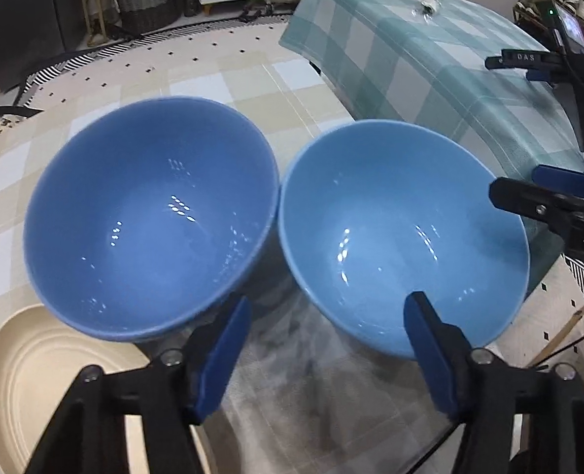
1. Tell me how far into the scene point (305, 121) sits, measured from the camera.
~12.6 in
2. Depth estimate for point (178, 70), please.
~14.3 in
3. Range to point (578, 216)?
~3.5 in
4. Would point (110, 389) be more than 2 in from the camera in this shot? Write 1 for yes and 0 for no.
1
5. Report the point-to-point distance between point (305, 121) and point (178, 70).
~8.5 in
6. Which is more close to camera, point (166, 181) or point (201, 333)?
point (201, 333)
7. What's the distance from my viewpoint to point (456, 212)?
~8.2 in
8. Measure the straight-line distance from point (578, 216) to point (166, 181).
~10.5 in
